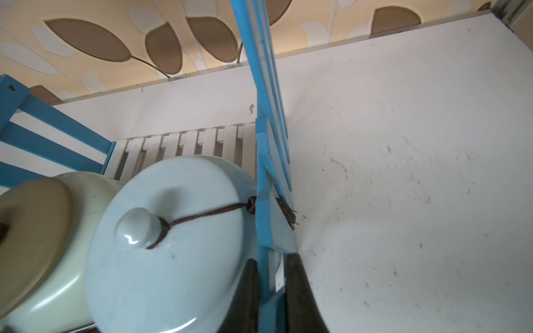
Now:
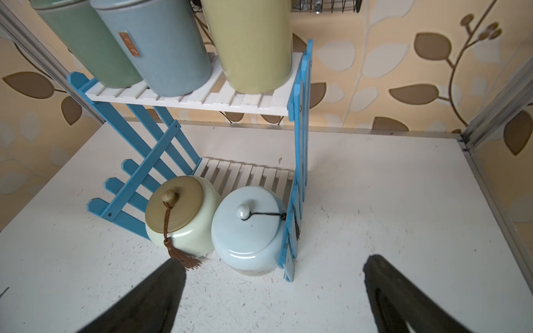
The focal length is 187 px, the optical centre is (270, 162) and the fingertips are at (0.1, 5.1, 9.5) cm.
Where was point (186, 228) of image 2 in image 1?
[45, 292]
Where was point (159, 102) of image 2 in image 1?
out of view
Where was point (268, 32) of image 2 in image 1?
out of view
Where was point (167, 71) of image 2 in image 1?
out of view
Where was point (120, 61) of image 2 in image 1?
out of view
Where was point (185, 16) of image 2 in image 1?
out of view
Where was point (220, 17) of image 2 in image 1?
out of view
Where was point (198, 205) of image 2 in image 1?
[62, 235]
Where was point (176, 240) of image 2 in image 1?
[32, 324]
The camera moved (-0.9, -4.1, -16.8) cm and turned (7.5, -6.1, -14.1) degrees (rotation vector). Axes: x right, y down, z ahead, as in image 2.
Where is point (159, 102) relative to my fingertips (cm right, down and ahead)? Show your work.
In image 1: out of view, so can't triangulate
Estimated depth ~ 22.2 cm
Right of the camera ~ -13.3 cm
Down from the camera ~ -6.7 cm
From the fingertips = (right, down, depth) - fingertips = (-13.3, -6.7, 22.2) - (0.1, 5.1, 9.5) = (-13.4, -11.8, 12.7) cm
Between the fingers? no
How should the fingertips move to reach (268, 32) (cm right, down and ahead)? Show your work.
In image 1: out of view, so can't triangulate
Estimated depth ~ 16.4 cm
Right of the camera ~ -0.2 cm
Down from the camera ~ -10.7 cm
From the fingertips = (right, down, depth) - fingertips = (-0.2, -10.7, 16.4) - (0.1, 5.1, 9.5) = (-0.3, -15.8, 6.9) cm
Between the fingers? no
